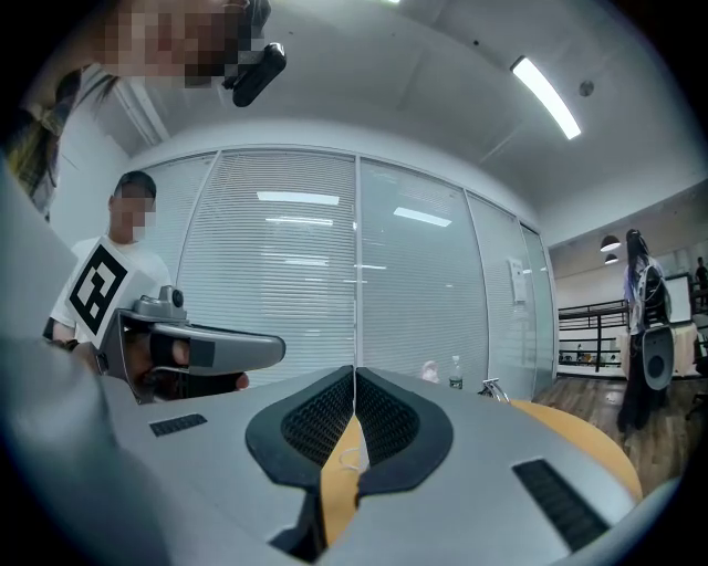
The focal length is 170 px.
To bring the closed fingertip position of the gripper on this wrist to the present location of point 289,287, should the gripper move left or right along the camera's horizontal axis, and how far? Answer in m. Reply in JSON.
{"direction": "left", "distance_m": 0.331}

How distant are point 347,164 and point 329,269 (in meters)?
0.797

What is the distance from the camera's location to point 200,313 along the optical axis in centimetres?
67.6

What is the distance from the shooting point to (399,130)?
50.98 inches

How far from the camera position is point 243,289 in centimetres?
75.9

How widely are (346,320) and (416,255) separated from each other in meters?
0.602

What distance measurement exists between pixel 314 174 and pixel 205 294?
38.22 inches

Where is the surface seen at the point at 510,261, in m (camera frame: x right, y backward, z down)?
(1.571, -1.332, -0.217)

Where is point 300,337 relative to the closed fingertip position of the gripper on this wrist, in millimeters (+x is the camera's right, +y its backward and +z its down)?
(-268, -682, 221)

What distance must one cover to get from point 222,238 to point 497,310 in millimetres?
2025

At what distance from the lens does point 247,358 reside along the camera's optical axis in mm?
104

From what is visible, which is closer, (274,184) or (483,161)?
(274,184)

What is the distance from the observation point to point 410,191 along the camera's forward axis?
1142 mm

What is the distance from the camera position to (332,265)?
894 millimetres

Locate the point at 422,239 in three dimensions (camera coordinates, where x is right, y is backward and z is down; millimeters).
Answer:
(452, -1075, -296)

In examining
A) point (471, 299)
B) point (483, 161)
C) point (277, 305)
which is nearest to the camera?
point (277, 305)

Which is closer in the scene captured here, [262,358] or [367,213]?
[262,358]

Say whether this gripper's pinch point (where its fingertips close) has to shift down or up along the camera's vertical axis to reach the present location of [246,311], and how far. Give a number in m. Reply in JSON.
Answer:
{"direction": "down", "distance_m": 0.089}

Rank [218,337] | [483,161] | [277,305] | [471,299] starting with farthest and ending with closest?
[483,161] → [471,299] → [277,305] → [218,337]

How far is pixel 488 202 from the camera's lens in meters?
1.418

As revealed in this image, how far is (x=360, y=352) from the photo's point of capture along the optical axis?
84.8cm

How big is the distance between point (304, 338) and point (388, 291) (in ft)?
1.726

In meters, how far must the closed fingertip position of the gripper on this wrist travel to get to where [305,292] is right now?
0.770

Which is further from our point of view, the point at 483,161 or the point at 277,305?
the point at 483,161

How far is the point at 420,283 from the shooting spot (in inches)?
39.80

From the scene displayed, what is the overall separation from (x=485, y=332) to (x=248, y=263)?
1.670m

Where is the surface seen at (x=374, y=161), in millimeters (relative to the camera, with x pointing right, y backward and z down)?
(143, -1107, -922)
